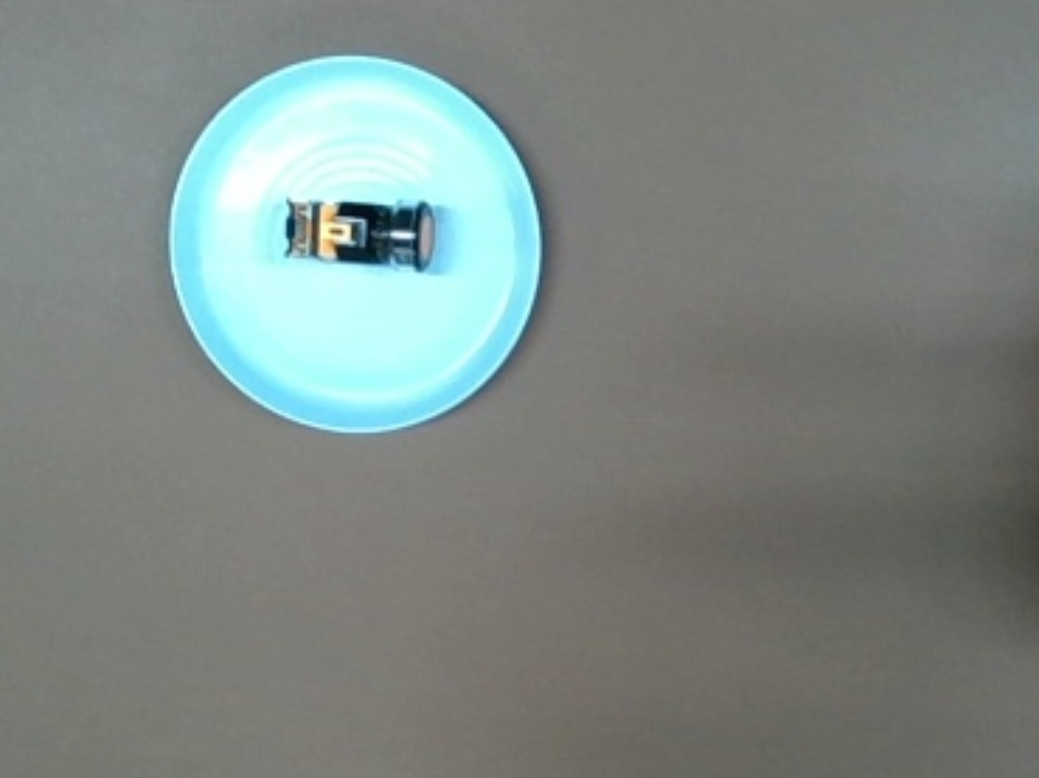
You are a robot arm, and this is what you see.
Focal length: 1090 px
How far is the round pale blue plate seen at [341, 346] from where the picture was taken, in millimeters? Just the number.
565

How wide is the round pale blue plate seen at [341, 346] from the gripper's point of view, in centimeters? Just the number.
18.5

